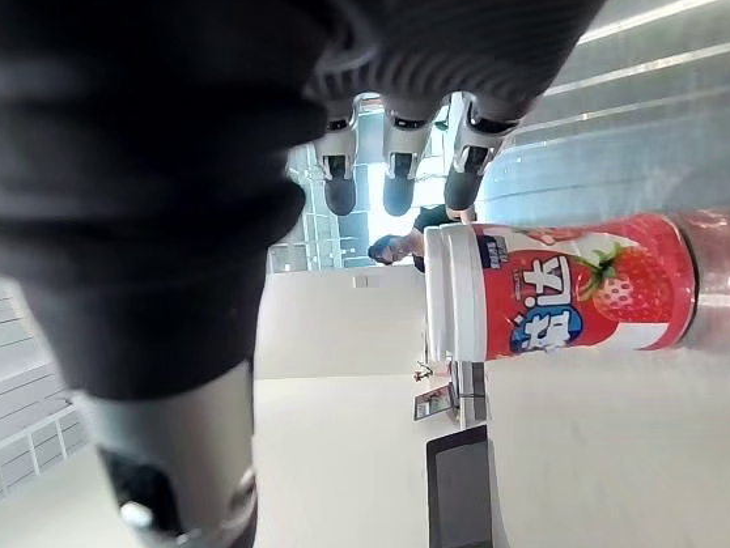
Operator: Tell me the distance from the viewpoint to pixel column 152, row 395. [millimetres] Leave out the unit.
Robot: 58
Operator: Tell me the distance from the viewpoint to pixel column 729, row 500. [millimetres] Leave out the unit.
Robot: 152
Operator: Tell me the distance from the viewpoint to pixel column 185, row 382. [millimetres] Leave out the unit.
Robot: 60
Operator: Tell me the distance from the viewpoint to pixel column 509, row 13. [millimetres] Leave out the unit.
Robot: 67
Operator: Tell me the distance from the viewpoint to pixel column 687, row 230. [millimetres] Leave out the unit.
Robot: 175
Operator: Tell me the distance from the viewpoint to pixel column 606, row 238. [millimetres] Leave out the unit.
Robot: 179
